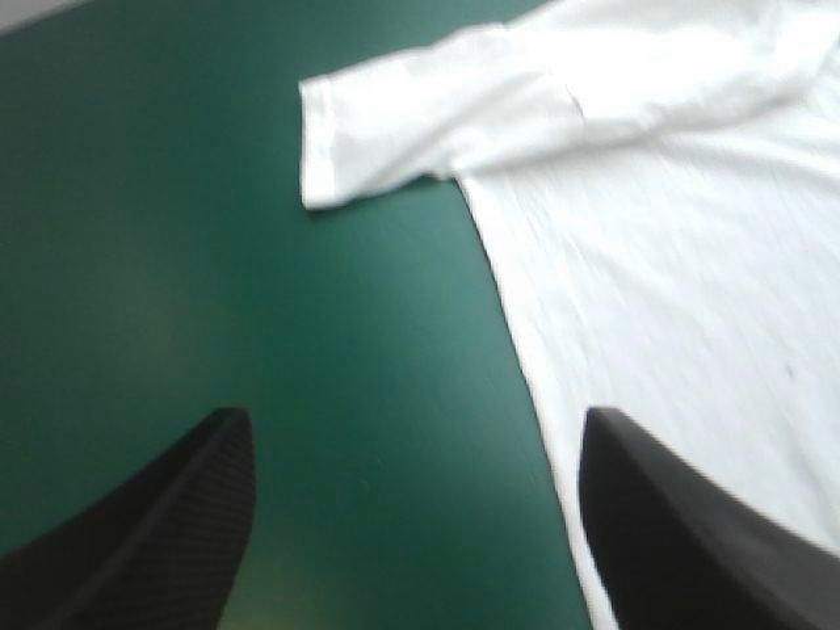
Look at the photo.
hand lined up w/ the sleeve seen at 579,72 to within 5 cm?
no
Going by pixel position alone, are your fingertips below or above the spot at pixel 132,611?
above
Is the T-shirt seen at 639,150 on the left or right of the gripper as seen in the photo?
right
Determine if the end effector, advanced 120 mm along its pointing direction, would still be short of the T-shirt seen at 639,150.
yes
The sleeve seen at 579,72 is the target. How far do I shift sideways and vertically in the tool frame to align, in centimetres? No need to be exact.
11 cm right and 5 cm up
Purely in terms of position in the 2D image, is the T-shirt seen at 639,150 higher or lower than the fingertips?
higher
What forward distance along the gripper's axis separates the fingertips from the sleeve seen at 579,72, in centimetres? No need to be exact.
34 cm
